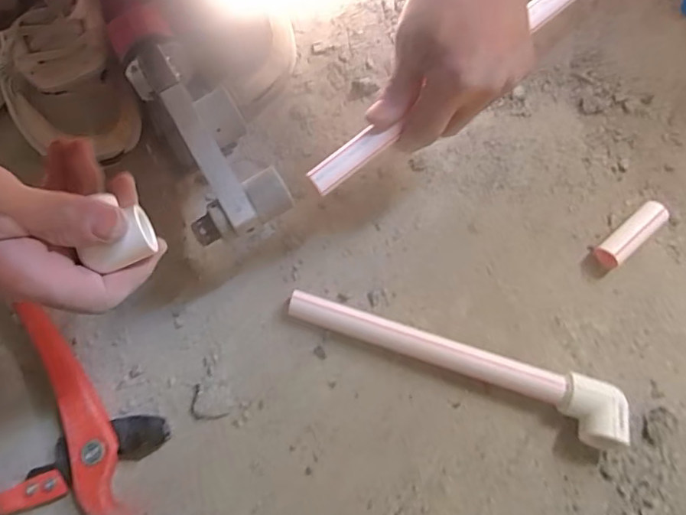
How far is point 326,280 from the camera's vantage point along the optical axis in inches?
17.15

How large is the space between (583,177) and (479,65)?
0.648 feet

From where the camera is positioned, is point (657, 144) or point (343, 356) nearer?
point (343, 356)

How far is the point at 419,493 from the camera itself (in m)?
0.405

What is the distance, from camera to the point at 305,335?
16.64 inches

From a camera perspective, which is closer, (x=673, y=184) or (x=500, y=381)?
(x=500, y=381)

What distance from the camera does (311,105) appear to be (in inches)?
18.79

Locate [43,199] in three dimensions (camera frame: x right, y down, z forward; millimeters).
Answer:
(-154, -30, 245)

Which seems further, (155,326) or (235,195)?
(155,326)

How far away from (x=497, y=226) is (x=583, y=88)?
6.59 inches

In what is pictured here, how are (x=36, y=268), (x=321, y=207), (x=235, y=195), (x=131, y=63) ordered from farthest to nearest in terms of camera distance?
(x=321, y=207)
(x=131, y=63)
(x=235, y=195)
(x=36, y=268)

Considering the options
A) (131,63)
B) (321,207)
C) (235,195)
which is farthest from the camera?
(321,207)

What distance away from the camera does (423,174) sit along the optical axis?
468mm

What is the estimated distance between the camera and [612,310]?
45.0 cm

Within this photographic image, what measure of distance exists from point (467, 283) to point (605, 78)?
24.6 centimetres

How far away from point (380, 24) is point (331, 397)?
1.138 ft

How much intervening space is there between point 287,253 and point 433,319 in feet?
0.420

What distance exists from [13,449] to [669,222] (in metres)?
0.556

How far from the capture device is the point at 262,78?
431 millimetres

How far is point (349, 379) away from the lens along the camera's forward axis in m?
0.418

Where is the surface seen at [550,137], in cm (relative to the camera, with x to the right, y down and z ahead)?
(18.1, -11.1, 48.6)

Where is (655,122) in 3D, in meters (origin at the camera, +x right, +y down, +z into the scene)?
(0.272, -0.125, 0.495)

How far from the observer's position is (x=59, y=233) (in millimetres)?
249
